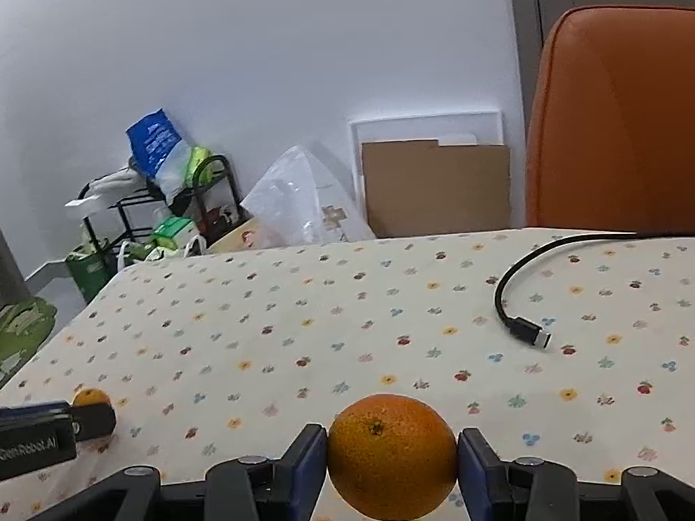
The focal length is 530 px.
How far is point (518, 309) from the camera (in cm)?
28.4
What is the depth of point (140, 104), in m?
1.609
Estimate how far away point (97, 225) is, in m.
1.787
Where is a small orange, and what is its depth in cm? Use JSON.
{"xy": [393, 451], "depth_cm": 12.0}
